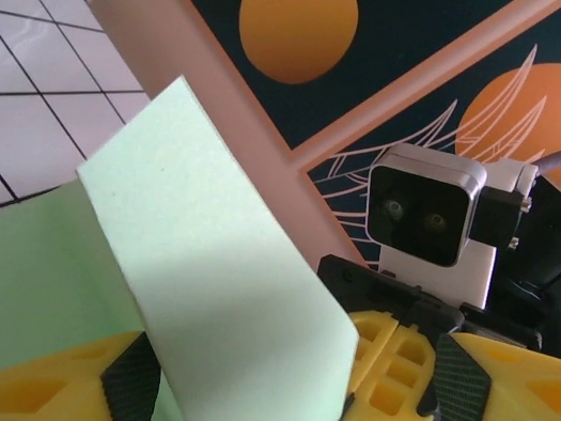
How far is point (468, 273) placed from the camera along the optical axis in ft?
0.61

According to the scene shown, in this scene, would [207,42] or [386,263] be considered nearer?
[386,263]

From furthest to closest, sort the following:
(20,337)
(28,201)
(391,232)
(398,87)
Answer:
(398,87), (28,201), (20,337), (391,232)

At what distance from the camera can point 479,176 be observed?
0.519 ft

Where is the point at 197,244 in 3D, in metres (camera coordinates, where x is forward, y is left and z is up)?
(0.093, 0.018, -0.007)

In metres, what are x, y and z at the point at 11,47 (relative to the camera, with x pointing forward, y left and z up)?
(0.426, 0.273, 0.165)

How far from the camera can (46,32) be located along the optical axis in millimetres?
485

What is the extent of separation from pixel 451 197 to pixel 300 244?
55.2cm

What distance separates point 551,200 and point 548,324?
7.1 centimetres

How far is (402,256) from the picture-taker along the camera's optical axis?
206mm

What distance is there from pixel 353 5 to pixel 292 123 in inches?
7.53

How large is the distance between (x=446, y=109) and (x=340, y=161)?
0.565ft

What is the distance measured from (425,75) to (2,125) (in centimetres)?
51.9

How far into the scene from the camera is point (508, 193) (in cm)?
16.1

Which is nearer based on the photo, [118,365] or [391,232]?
[118,365]

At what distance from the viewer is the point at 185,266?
91mm

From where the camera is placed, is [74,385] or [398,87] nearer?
[74,385]

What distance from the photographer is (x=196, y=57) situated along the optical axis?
666 millimetres

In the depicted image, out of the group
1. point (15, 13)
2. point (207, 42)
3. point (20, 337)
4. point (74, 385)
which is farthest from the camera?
point (207, 42)

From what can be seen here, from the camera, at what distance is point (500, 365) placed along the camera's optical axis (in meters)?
0.07

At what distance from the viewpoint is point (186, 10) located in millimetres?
651

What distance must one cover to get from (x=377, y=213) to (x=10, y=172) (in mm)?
316

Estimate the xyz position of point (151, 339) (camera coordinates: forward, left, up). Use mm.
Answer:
(87, 26, -26)
